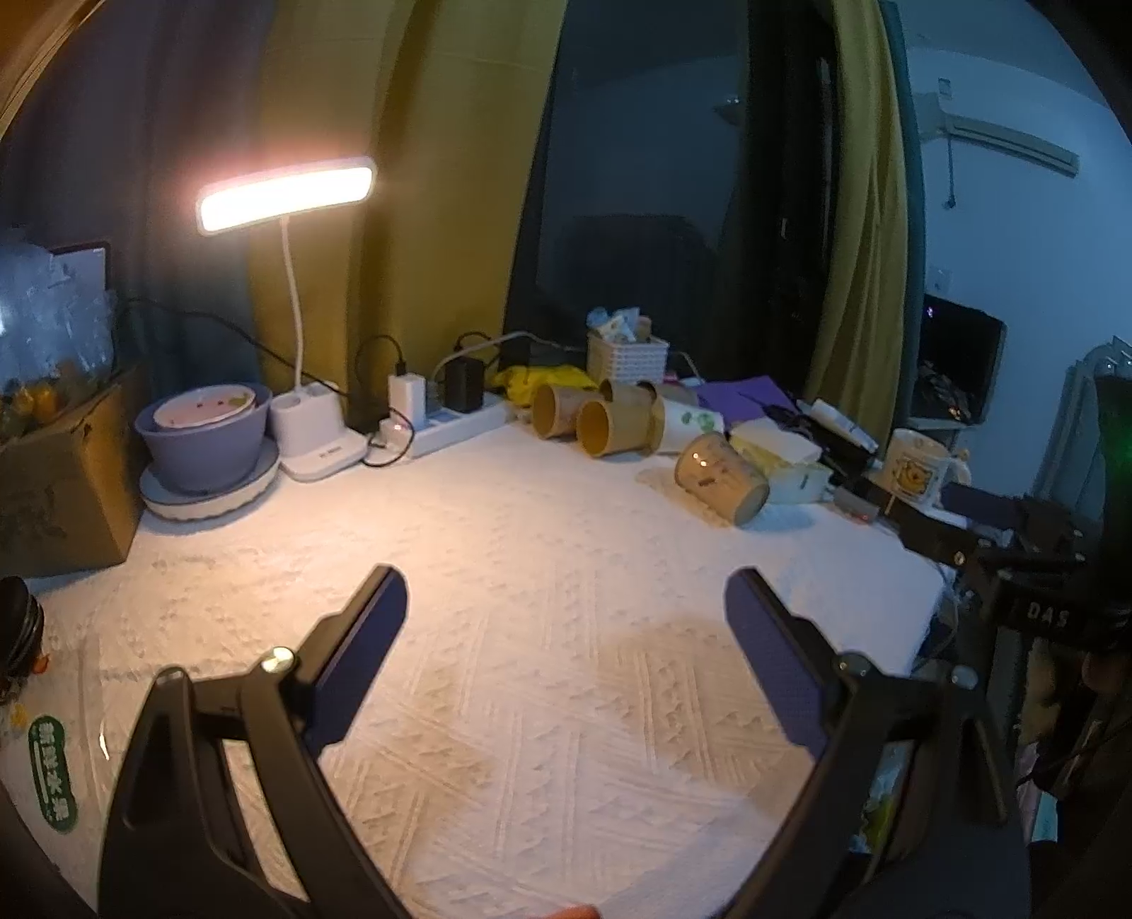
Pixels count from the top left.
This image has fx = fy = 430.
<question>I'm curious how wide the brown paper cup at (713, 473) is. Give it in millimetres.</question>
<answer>58 millimetres.</answer>
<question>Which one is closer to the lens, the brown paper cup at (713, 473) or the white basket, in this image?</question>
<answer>The brown paper cup.</answer>
